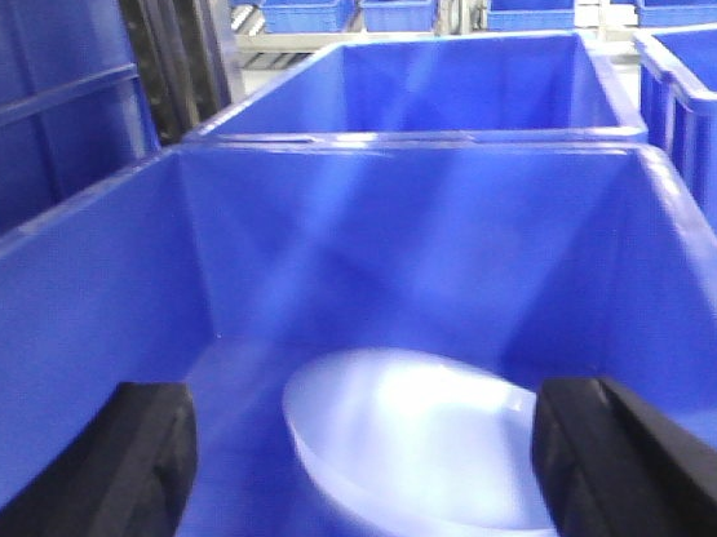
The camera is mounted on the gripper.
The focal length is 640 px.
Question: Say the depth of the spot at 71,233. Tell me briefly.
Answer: Close to 37.4 cm.

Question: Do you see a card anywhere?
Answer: no

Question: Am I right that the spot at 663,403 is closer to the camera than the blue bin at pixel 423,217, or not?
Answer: yes

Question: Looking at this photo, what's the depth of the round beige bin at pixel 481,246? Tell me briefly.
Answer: I can't answer that: there isn't a round beige bin in the photo.

